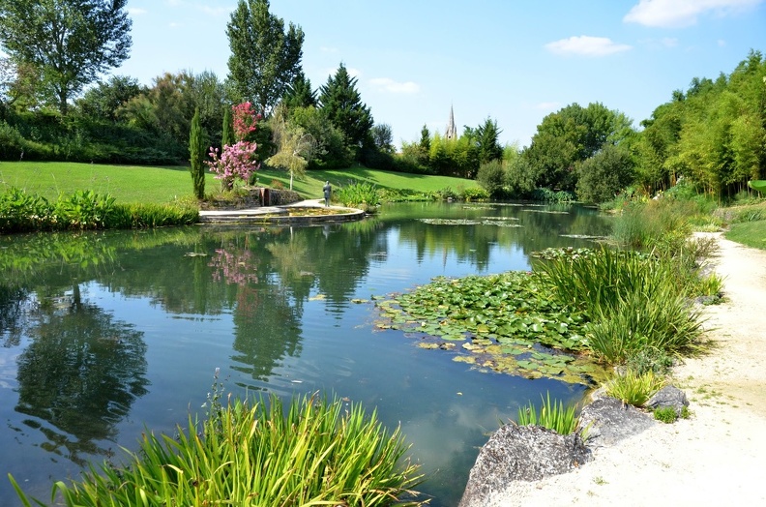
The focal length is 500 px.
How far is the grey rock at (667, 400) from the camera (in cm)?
395.7
